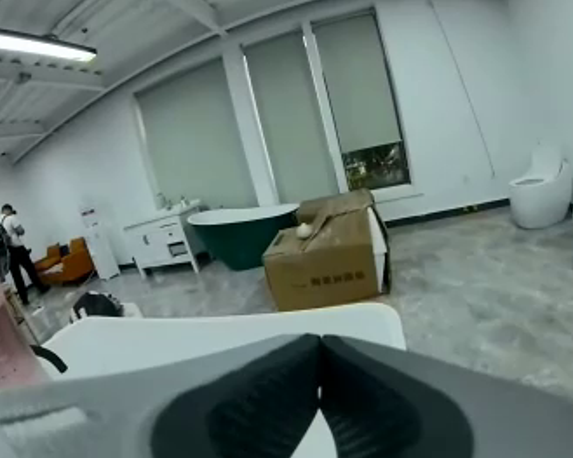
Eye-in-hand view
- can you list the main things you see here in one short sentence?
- there's a green bathtub, brown cardboard packaging, a toilet, a white cabinet, an orange-brown chair, a person, and tall windows with shades.
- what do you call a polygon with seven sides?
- a seven-sided polygon is called a heptagon.
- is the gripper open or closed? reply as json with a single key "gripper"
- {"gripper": "closed"}
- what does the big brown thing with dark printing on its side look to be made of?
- brown cardboard
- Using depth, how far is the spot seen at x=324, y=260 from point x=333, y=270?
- 0.3 ft
